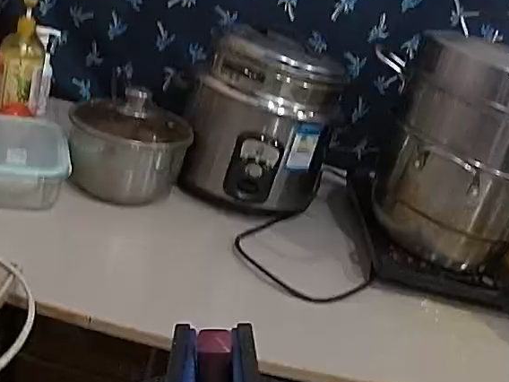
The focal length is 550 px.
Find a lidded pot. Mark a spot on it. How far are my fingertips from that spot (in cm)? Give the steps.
Where the fingertips would meet: pixel (212, 338), depth ≈ 13.1 cm
Lidded pot: pixel (127, 148), depth ≈ 75.1 cm
Forward = object depth - fingertip depth = 75.1 - 13.1 = 62.0 cm
Right of the fingertips ≈ -11.8 cm
Down from the fingertips ≈ -9.8 cm
Distance = √(forward² + right² + down²) = √(62.0² + (-11.8)² + (-9.8)²) = 63.9 cm
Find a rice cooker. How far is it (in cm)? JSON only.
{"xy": [266, 134], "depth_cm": 80.3}
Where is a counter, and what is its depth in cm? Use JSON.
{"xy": [176, 260], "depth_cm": 71.0}
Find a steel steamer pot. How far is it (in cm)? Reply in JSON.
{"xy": [481, 152], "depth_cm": 69.4}
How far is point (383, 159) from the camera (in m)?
0.849
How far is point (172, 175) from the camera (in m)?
0.828
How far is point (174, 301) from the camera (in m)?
0.630
